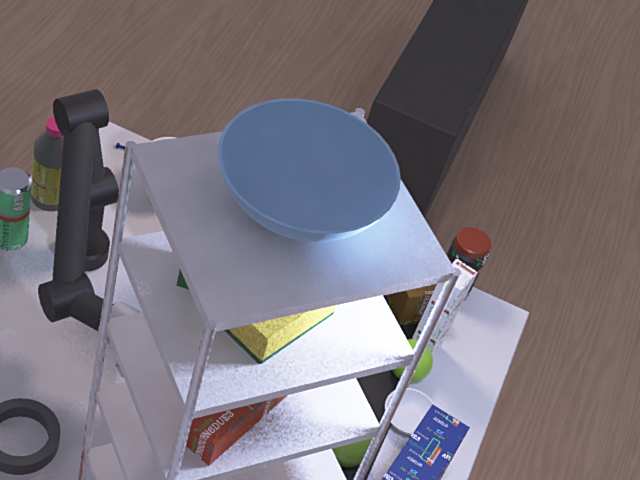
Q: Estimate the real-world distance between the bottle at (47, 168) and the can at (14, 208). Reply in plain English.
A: Best guess: 10 centimeters.
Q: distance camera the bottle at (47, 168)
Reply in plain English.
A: It's roughly 185 centimeters from the lens.
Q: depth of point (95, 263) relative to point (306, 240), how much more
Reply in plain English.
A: Approximately 80 centimeters.
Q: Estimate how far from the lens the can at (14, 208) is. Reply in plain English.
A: Somewhere near 178 centimeters.
